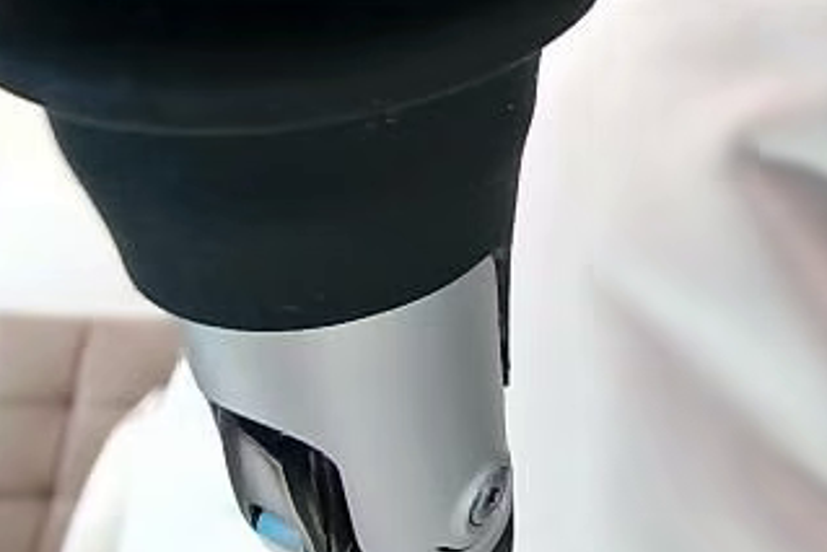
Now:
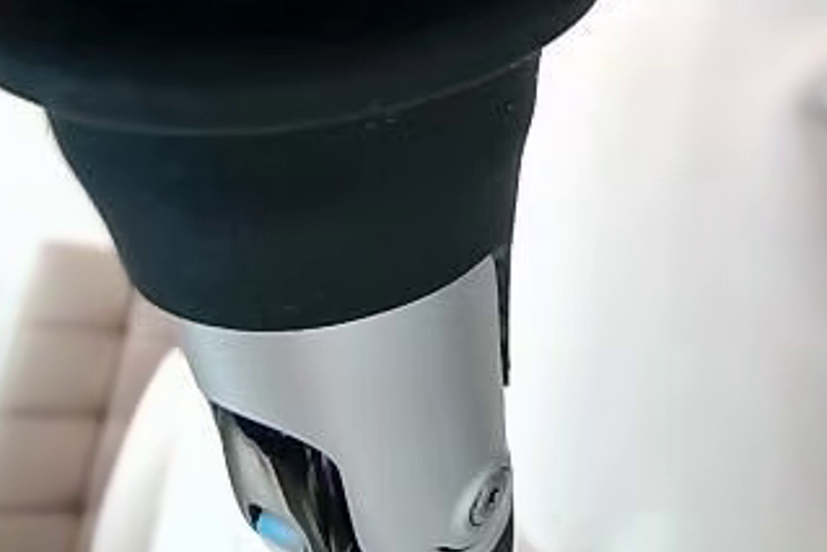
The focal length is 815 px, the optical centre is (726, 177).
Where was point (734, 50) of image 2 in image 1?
[666, 102]
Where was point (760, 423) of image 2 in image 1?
[700, 480]
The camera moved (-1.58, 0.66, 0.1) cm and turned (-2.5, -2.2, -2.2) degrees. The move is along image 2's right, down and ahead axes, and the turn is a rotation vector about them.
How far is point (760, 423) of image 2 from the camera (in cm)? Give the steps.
In image 1: (700, 480)
Lens distortion: small
Corrected for the turn = (700, 480) rotated by (2.5, 2.2, 2.2) degrees = (721, 439)
Disparity in x = 721 - 760 = -39 px
Pixels from centre = 721 - 726 = -5 px
Depth = (focal length × move right - pixels from centre × move ahead) / disparity = (815 × (-1.58) - (-5) × 0.1) / (-39) = (-1287.7 - (-0.5)) / (-39) = -1287.2 / (-39) = 33.0 cm
